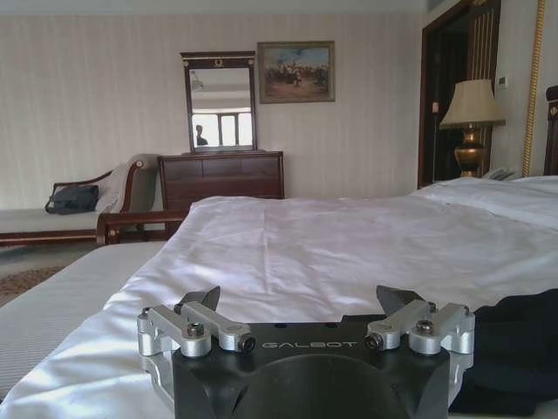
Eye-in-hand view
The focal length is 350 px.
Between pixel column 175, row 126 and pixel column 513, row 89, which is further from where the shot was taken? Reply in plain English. Pixel column 175, row 126, I'd say.
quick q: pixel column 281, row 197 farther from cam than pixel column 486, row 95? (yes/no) yes
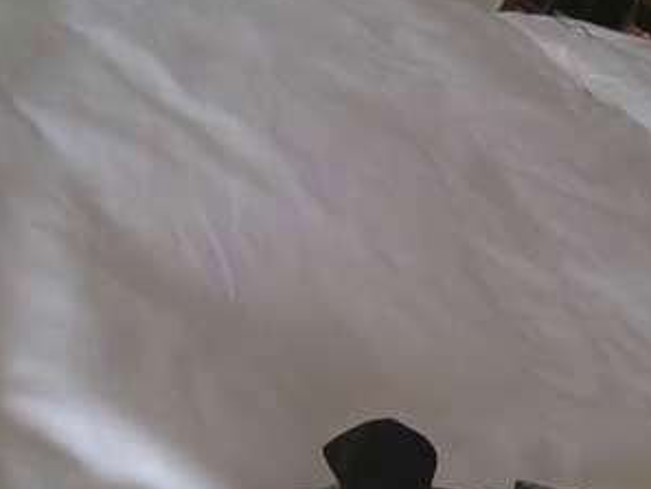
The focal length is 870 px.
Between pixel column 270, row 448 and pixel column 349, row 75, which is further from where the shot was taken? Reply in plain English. Pixel column 349, row 75, I'd say.
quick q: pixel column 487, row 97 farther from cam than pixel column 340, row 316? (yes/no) yes
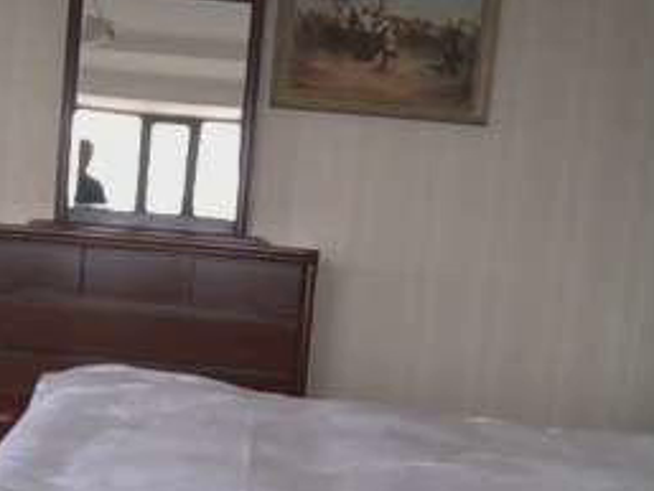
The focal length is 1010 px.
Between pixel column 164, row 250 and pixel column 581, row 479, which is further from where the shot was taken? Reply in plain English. Pixel column 164, row 250, I'd say.
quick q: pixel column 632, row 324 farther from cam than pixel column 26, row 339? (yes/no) yes
